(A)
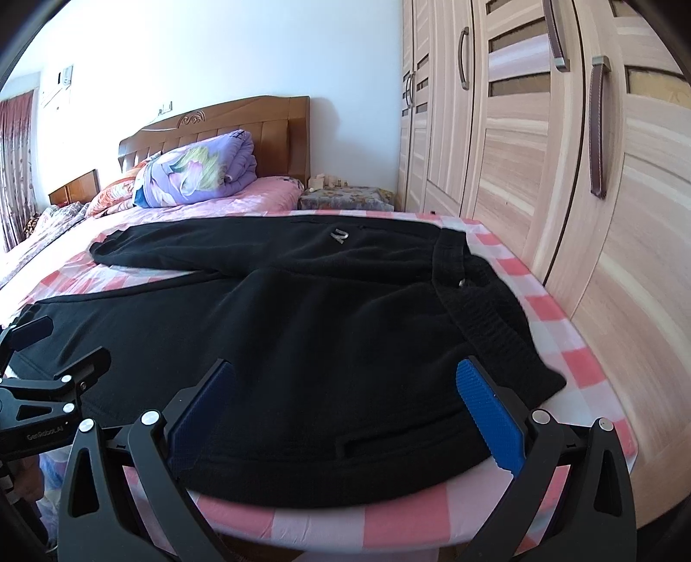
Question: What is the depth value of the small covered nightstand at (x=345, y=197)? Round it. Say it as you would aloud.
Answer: Sixty inches

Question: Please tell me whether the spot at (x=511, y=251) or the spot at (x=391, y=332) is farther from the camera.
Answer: The spot at (x=511, y=251)

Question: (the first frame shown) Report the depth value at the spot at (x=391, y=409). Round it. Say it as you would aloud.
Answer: Seven inches

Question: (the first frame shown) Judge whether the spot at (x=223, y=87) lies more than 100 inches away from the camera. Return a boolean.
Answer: False

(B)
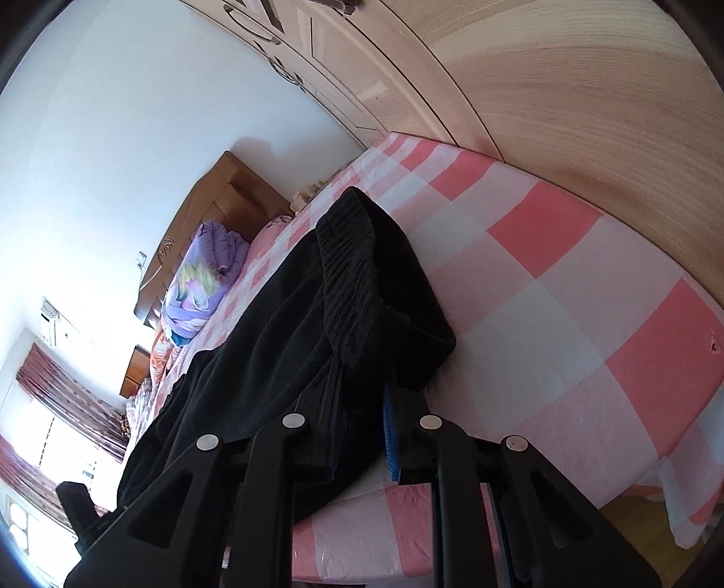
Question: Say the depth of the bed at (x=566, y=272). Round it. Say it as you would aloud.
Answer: Four inches

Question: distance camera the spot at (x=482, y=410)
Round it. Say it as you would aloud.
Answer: Four inches

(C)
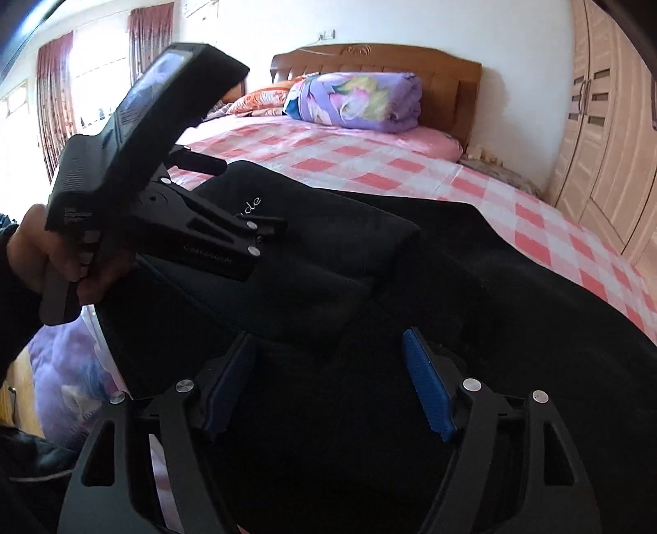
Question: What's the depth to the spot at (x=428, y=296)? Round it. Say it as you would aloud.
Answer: Five inches

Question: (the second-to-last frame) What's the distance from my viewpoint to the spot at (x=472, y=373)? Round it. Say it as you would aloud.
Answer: Five inches

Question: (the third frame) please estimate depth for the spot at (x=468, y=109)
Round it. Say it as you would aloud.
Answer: Forty-five inches

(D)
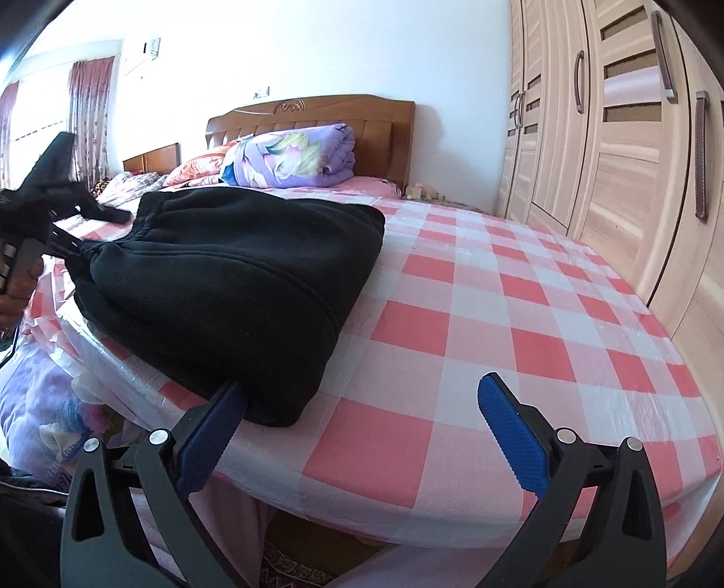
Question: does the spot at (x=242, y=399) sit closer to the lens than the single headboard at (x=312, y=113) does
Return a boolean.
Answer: True

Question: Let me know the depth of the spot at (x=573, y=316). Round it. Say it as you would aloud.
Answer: Nine inches

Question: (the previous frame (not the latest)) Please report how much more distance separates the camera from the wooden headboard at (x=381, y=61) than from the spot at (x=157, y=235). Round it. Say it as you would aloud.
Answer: Forty-five inches

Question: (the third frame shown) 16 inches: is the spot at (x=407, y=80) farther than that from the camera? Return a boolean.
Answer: True

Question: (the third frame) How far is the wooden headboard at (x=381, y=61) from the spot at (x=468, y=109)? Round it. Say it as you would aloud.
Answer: Twenty-six inches

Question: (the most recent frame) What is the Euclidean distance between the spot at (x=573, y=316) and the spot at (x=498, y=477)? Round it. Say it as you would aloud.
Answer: Eight inches

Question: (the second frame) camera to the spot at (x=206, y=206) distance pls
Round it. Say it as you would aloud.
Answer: Sixty-two inches

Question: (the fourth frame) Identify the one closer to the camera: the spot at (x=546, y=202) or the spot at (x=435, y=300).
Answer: The spot at (x=435, y=300)

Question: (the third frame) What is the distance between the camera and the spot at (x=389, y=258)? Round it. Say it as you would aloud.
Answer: Six inches

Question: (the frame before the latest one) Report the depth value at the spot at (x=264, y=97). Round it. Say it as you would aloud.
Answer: Fifty-four inches

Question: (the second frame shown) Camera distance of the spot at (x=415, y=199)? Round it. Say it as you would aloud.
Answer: Nine inches

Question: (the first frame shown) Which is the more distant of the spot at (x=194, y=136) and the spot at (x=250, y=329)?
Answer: The spot at (x=194, y=136)

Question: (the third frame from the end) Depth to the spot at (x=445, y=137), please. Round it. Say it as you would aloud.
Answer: Ten inches

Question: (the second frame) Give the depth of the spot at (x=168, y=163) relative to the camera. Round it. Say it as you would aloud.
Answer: Fifty-six inches

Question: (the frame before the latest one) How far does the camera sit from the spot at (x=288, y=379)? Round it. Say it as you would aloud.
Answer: Four inches

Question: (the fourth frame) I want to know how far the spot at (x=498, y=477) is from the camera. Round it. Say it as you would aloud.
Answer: Four inches

